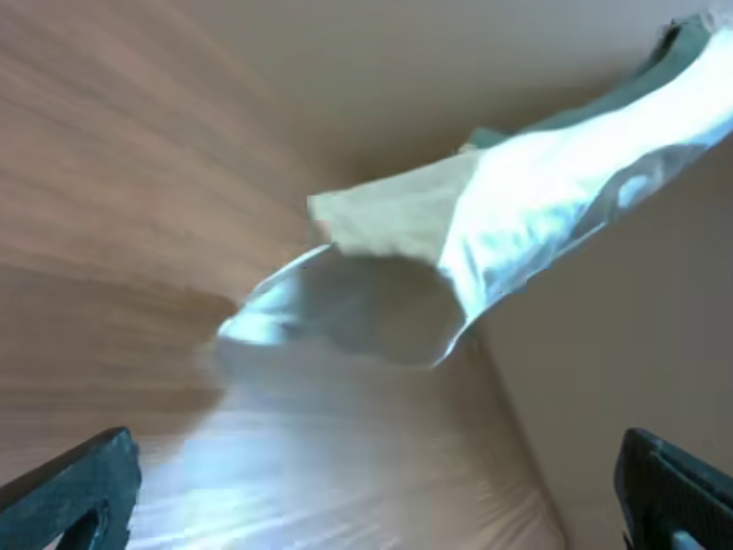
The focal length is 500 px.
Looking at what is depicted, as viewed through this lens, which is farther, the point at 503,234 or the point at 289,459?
the point at 289,459

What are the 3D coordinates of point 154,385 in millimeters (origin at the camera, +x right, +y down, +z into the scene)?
(-121, 63, 287)

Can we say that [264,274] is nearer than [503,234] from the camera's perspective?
No

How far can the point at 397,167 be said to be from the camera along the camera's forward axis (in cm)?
92.3

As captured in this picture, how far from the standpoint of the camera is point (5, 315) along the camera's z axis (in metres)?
0.24

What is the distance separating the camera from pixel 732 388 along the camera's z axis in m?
0.76

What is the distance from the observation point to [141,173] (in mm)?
362

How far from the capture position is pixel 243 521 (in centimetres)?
29.3

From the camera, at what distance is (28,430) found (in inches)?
8.67

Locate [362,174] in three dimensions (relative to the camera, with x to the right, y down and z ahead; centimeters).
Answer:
(-0.6, -16.4, 81.6)

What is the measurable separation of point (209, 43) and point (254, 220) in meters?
0.24

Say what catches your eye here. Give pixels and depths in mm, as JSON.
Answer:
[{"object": "garment", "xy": [548, 184], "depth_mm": 218}]

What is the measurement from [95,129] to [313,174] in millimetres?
320

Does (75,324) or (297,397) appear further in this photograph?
(297,397)

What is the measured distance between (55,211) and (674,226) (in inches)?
33.94

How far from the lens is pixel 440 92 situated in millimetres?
780

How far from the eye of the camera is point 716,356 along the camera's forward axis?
0.77 m

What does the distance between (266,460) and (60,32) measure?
33.4 cm
